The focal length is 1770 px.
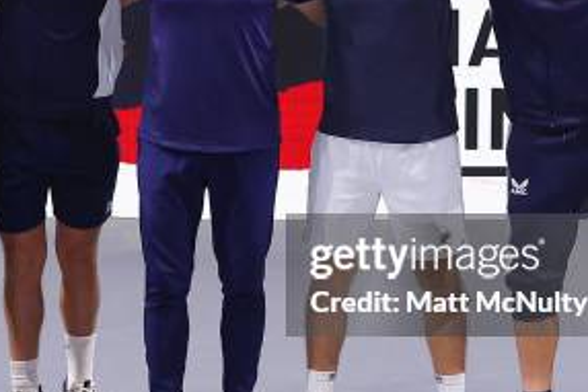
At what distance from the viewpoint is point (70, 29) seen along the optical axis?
5.20 m

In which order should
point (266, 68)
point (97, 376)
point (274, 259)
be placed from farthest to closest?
point (274, 259), point (97, 376), point (266, 68)

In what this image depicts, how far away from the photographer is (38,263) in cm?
544

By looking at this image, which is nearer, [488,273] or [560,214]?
[560,214]

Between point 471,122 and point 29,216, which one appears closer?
point 29,216

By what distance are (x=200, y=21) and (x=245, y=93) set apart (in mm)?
246

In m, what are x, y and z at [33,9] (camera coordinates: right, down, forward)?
(-0.77, -0.55, 5.17)

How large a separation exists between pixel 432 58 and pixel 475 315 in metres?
2.13

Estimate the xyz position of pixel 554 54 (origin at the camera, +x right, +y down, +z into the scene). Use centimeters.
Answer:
(75, -41, 518)

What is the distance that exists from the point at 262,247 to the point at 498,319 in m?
2.06

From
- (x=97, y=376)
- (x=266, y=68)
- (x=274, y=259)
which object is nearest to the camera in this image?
(x=266, y=68)

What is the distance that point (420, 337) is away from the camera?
6865mm

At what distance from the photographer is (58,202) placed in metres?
5.39

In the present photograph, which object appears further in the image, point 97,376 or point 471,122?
point 471,122

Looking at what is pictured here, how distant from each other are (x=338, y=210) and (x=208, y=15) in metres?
0.70

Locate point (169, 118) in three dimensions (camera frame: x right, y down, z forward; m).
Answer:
(-0.36, -0.23, 5.10)

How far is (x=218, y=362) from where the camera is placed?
6486 millimetres

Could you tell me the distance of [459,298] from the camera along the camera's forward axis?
5270 millimetres

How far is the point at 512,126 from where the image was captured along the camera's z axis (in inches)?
212

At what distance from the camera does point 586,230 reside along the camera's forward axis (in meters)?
8.75

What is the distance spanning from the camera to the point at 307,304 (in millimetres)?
5350

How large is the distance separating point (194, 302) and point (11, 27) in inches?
98.5

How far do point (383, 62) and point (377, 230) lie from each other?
0.56 meters
